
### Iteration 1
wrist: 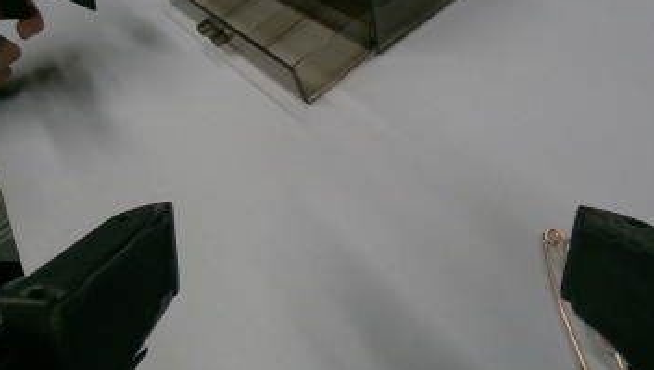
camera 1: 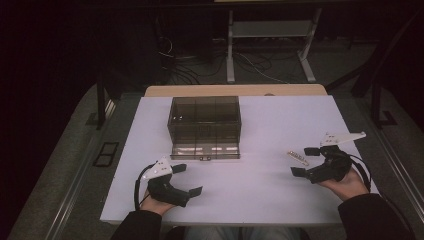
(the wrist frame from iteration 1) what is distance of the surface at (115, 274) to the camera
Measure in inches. 2.6

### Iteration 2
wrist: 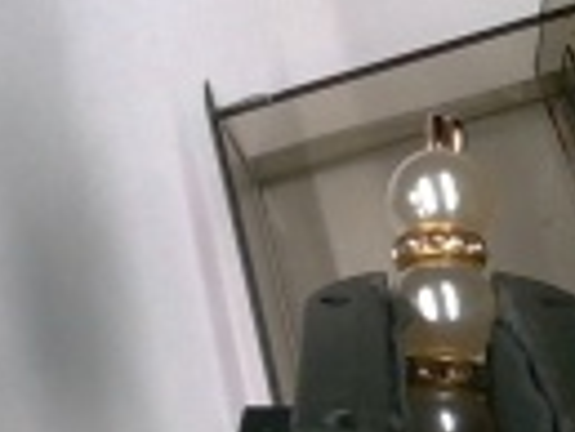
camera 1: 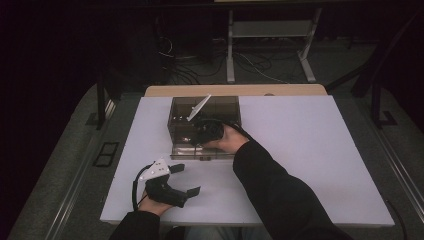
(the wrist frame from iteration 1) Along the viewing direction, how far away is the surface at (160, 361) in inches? 7.6
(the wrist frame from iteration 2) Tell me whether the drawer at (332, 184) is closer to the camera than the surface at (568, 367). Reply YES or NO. NO.
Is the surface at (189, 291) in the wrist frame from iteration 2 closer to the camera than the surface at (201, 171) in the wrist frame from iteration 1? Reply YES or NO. YES.
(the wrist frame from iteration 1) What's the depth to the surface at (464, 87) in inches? 9.7
